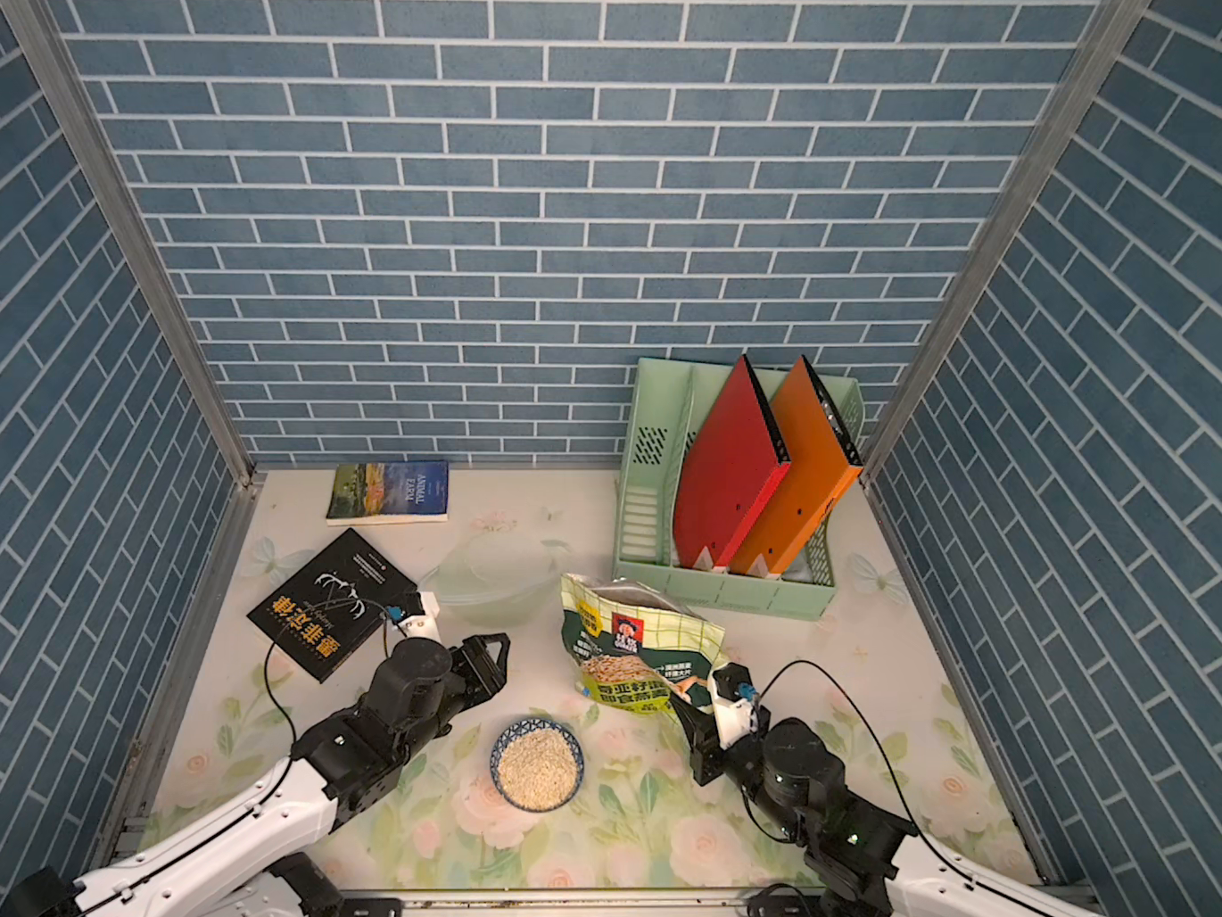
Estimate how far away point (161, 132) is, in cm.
82.4
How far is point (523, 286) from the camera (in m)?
0.987
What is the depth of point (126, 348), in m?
0.921
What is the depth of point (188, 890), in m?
0.457
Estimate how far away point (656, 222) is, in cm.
90.9
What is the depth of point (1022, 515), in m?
0.889
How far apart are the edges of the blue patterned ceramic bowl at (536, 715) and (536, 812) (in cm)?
11.8
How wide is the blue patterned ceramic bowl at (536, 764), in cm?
11.7
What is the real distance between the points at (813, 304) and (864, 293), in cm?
7.3
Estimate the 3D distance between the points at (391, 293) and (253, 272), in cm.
19.9
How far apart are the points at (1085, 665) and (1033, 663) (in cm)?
8.1
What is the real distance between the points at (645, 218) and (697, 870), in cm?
85.2
